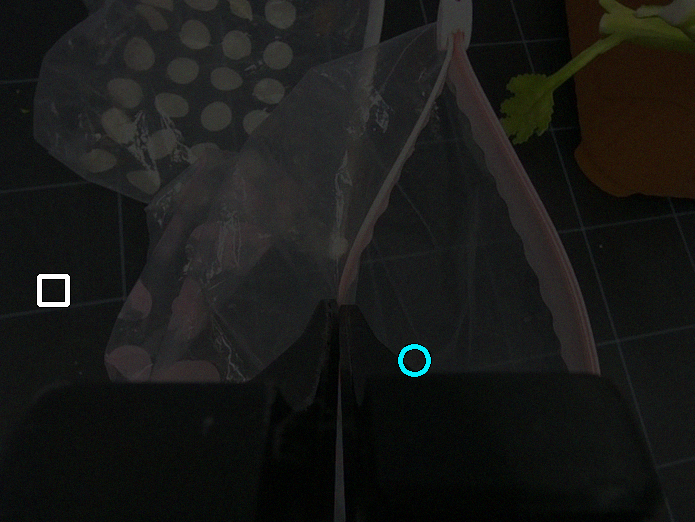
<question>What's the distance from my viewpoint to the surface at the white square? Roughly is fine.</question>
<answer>approximately 34 centimetres</answer>
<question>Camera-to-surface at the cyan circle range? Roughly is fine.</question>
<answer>approximately 35 centimetres</answer>
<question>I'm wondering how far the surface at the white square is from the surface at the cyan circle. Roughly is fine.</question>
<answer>approximately 30 centimetres</answer>
